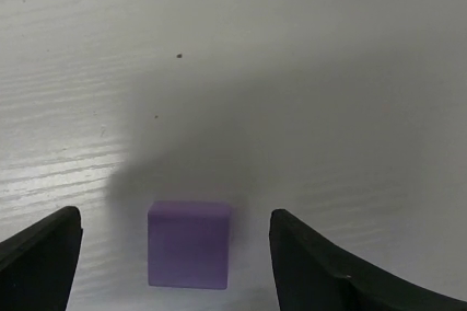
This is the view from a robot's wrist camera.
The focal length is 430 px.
Determine the physical width of the light-purple block at (188,231).
=> approximately 2.9 centimeters
